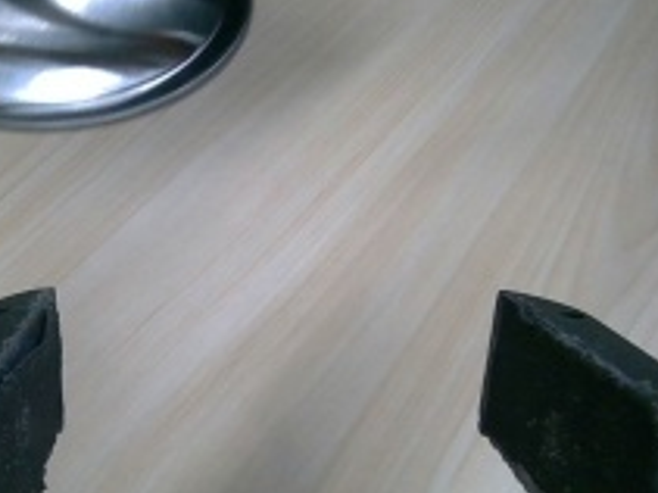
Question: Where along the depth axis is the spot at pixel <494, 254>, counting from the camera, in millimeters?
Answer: 213

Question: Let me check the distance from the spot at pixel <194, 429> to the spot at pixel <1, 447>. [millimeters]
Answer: 92

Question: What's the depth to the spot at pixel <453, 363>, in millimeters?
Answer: 187

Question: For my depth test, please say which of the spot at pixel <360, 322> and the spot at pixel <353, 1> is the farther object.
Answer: spot at pixel <353, 1>

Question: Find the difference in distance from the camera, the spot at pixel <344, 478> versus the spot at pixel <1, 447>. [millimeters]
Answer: 92

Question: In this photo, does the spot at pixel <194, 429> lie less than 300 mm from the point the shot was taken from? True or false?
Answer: true

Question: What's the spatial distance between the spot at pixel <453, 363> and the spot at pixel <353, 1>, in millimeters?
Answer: 152

